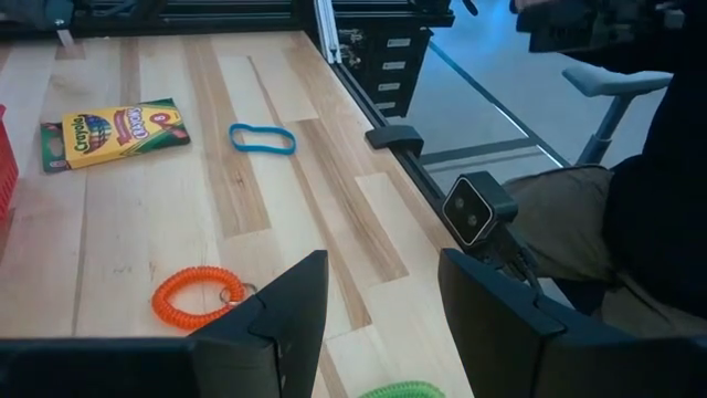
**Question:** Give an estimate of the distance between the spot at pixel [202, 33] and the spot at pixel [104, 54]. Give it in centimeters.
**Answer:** 12.9

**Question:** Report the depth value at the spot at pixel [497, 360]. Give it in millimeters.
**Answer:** 73

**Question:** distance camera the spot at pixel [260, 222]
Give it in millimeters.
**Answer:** 289

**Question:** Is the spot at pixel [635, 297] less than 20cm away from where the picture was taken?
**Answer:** no

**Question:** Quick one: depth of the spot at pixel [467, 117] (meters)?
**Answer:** 2.071

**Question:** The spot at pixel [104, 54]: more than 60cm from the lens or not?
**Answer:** no

